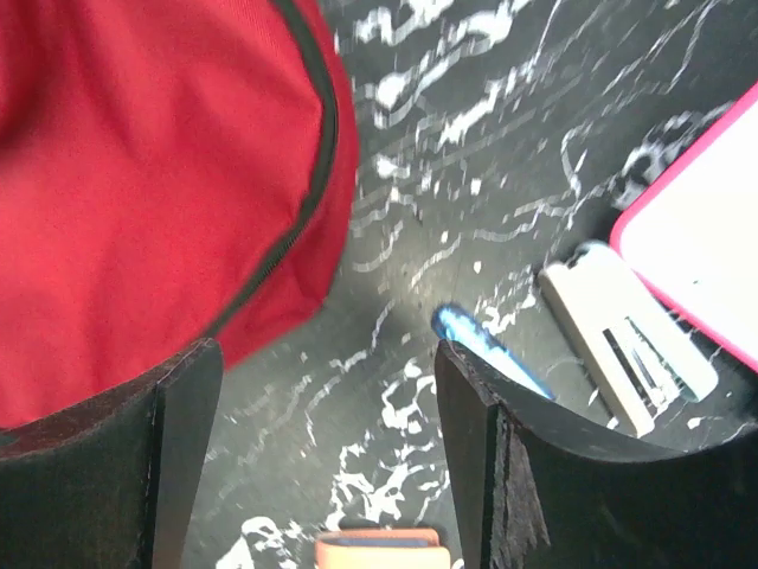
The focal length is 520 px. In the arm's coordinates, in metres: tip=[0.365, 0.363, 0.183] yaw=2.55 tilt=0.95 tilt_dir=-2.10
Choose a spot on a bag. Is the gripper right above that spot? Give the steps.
Bag: at (109, 222)
Where the gripper would land: (361, 339)
Error right in the image ~ -0.129 m
Error up in the image ~ 0.064 m
Image right, in the arm's axes = (cos(yaw), sin(yaw)) = (cos(2.55), sin(2.55)) = (-0.830, 0.558)
Image up, in the arm's axes = (-sin(yaw), cos(yaw)) = (-0.558, -0.830)
Move = error right * image right + error up * image up = -0.129 * (-0.830, 0.558) + 0.064 * (-0.558, -0.830) = (0.071, -0.125) m
New position = tip + move = (0.365, 0.363) + (0.071, -0.125) = (0.436, 0.238) m
Length of the move = sqrt(0.071**2 + (-0.125)**2) = 0.144 m
Lined up (within 0.02 m)? 0.144 >= 0.02, so no
